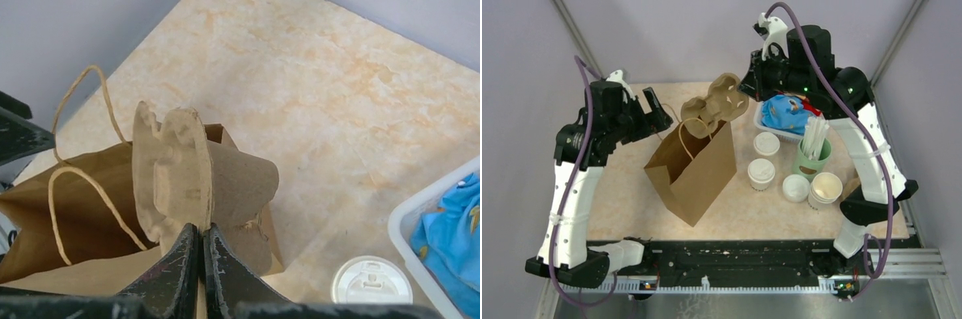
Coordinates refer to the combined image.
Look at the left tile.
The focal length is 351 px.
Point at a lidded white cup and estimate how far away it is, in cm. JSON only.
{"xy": [371, 282], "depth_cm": 41.2}
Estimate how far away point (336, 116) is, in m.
0.605
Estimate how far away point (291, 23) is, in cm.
68.6
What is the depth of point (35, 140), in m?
0.263
